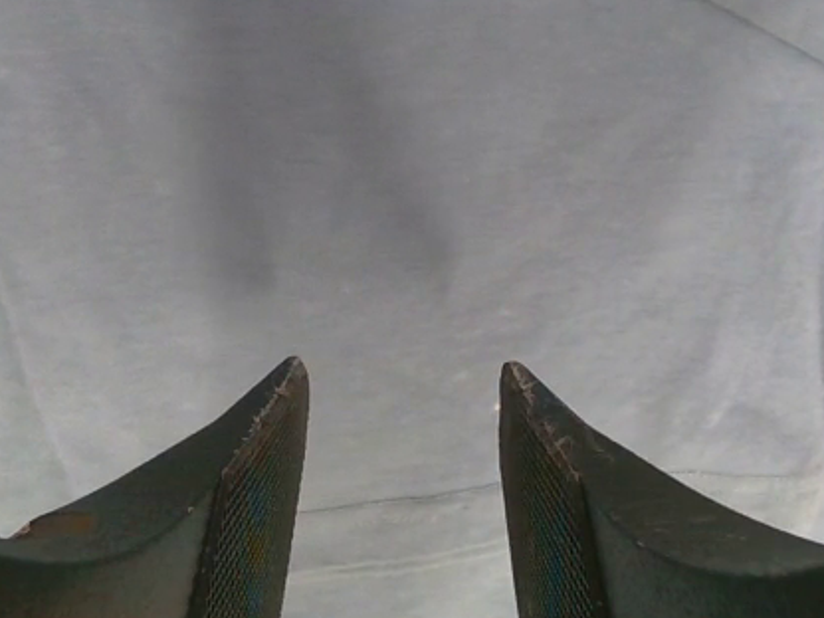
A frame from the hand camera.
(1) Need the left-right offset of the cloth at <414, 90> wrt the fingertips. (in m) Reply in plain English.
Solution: 0.002 metres to the right, more or less.
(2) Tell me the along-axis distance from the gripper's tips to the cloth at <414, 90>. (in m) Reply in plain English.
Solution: Approximately 0.045 metres.
